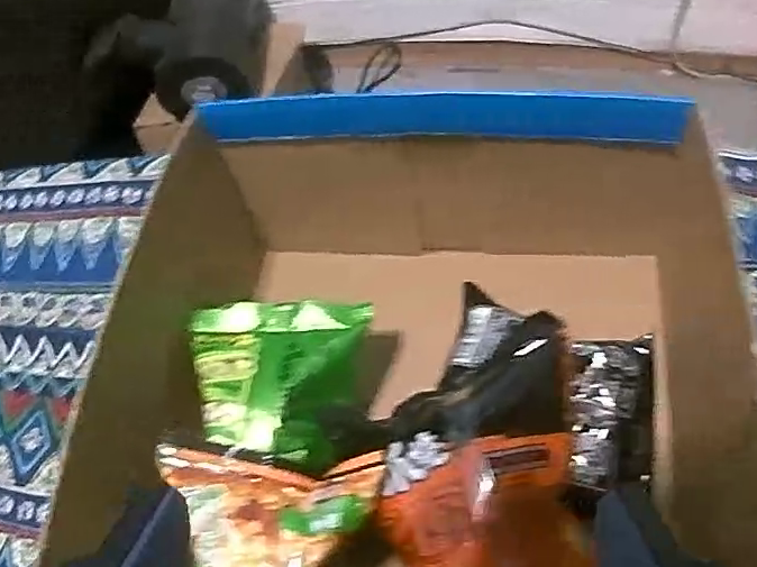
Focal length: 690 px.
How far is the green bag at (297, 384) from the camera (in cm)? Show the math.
Physical size ≈ 7.1 cm
Opposite edges: (195, 378), (360, 389)
Size in pixels = √((360 − 195)² + (389 − 378)²) = 165 px
Depth = focal length × physical size / size in pixels = 690 × 7.1 / 165 = 29.7 cm
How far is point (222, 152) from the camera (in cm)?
32.2
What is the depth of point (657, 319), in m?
0.330
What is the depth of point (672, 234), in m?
0.306
